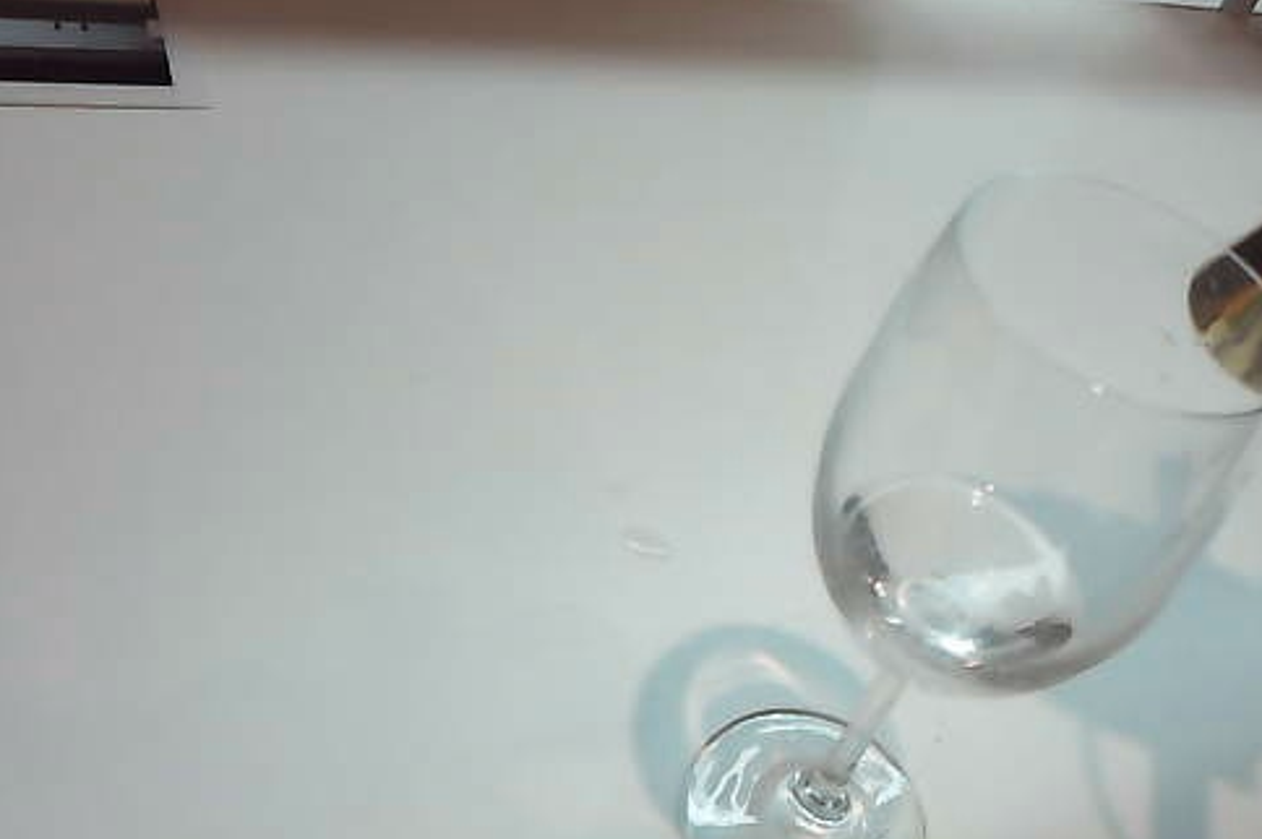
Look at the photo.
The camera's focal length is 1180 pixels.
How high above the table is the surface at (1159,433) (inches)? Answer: 7.7 in
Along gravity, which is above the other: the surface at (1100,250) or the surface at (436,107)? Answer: the surface at (1100,250)
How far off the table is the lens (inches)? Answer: 12.0 in
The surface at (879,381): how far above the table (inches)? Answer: 6.7 in
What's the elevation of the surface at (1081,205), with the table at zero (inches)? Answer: 7.9 in
